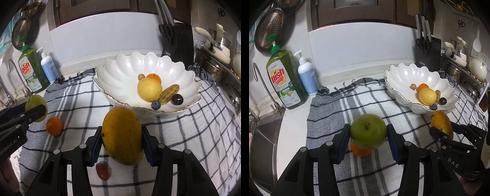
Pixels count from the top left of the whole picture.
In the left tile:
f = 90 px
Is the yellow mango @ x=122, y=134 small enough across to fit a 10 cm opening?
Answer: Yes
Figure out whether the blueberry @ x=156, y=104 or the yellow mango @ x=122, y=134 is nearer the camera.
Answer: That's the yellow mango.
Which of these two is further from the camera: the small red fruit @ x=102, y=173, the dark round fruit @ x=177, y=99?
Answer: Probably the dark round fruit.
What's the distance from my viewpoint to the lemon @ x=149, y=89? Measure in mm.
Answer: The camera is 187 mm from the lemon @ x=149, y=89.
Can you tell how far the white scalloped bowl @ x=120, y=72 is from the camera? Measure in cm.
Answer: 30.3 cm.
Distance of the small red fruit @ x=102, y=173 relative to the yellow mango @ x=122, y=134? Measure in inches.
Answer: About 3.5 in, straight-line.
